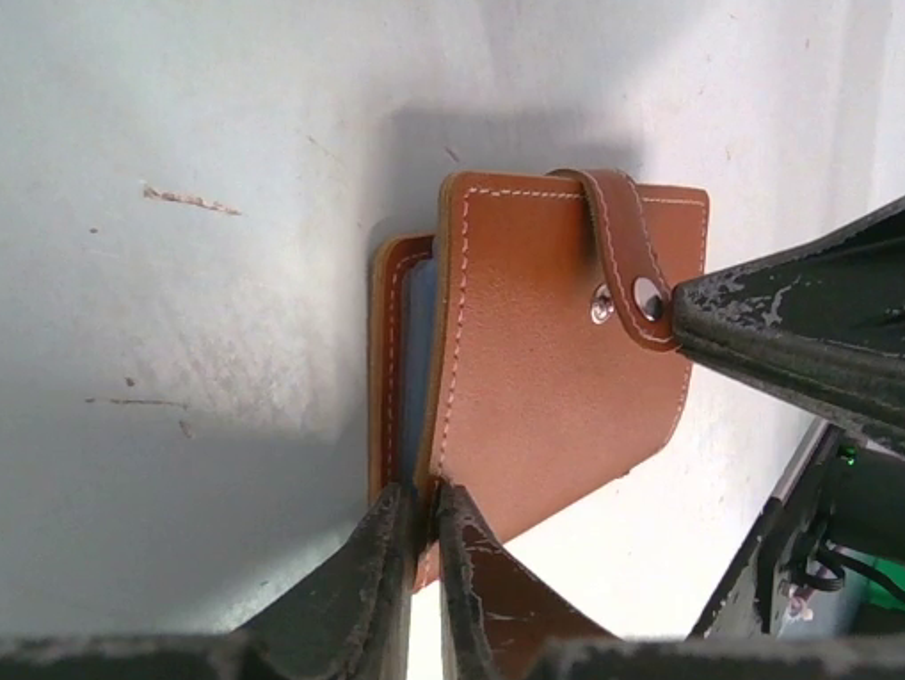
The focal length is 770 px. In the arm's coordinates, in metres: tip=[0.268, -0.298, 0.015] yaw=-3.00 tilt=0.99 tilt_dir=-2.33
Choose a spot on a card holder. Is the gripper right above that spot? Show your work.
Card holder: pixel (528, 376)
Going straight down, the gripper lands at: (389, 486)
Gap right in the image ≈ 0.024 m
Gap up in the image ≈ 0.020 m
Image right, in the arm's axes = (cos(yaw), sin(yaw)) = (cos(-3.00), sin(-3.00)) = (-0.990, -0.141)
Image up, in the arm's axes = (-sin(yaw), cos(yaw)) = (0.141, -0.990)
Move = gap right * image right + gap up * image up = 0.024 * (-0.990, -0.141) + 0.020 * (0.141, -0.990) = (-0.021, -0.023) m
Goal = tip + move = (0.268, -0.298) + (-0.021, -0.023) = (0.247, -0.321) m
Distance to move = sqrt((-0.021)^2 + (-0.023)^2) = 0.031 m
Lined up (within 0.02 m)? 0.031 >= 0.02, so no
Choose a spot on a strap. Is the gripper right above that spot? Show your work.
Strap: pixel (623, 242)
Going straight down, the gripper lands at: (389, 486)
Gap right in the image ≈ 0.042 m
Gap up in the image ≈ 0.046 m
Image right, in the arm's axes = (cos(yaw), sin(yaw)) = (cos(-3.00), sin(-3.00)) = (-0.990, -0.141)
Image up, in the arm's axes = (-sin(yaw), cos(yaw)) = (0.141, -0.990)
Move = gap right * image right + gap up * image up = 0.042 * (-0.990, -0.141) + 0.046 * (0.141, -0.990) = (-0.035, -0.051) m
Goal = tip + move = (0.268, -0.298) + (-0.035, -0.051) = (0.233, -0.349) m
Distance to move = sqrt((-0.035)^2 + (-0.051)^2) = 0.062 m
Lined up (within 0.02 m)? 0.062 >= 0.02, so no
